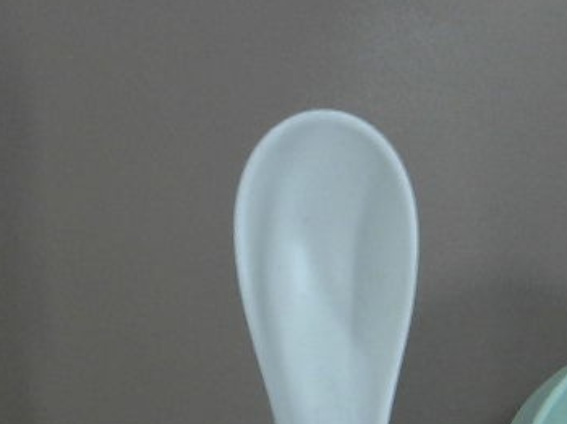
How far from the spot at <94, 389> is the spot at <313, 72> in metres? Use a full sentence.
The distance separating the spot at <313, 72> and the spot at <94, 389> is roughly 0.157m.

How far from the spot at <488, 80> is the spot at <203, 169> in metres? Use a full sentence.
The distance separating the spot at <203, 169> and the spot at <488, 80> is roughly 0.139m.

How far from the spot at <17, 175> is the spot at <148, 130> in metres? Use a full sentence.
The distance separating the spot at <148, 130> and the spot at <17, 175> is roughly 0.054m.

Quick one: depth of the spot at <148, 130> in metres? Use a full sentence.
The range from the camera to the spot at <148, 130> is 0.304m.

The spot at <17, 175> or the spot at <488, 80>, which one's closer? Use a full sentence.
Between the spot at <488, 80> and the spot at <17, 175>, the lens is nearest to the spot at <17, 175>.

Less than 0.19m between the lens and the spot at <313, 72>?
no

